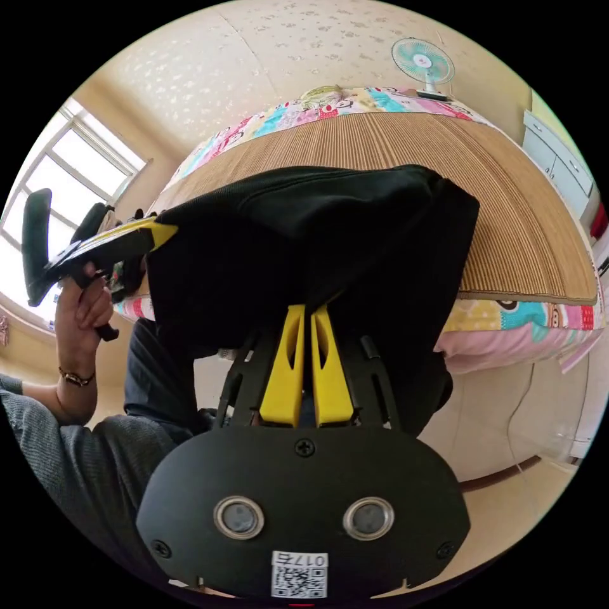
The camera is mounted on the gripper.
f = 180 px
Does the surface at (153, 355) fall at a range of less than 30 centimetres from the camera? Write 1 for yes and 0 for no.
0
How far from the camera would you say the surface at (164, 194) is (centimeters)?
89.9 centimetres
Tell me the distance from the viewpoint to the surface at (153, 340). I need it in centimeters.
46.5 centimetres
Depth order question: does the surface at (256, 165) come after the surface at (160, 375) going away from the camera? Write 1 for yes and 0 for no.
1
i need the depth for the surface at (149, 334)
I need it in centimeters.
47.1 centimetres
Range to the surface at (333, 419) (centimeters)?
5.8 centimetres
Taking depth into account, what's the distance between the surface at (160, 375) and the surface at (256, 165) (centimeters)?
77.6 centimetres
